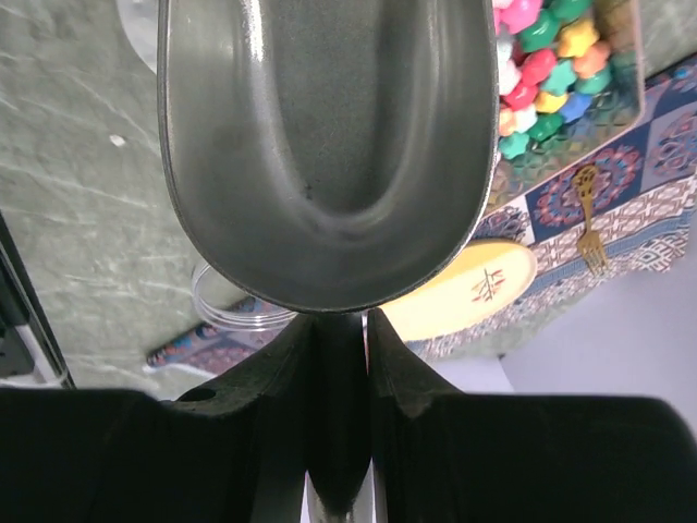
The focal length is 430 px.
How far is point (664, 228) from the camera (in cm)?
54.0
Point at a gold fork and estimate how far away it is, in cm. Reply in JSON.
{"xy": [589, 245], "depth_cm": 52.6}
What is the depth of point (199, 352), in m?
0.492
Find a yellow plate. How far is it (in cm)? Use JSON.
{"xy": [490, 275], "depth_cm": 50.5}
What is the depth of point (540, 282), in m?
0.579
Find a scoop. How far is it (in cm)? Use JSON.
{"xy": [328, 125], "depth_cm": 12.3}
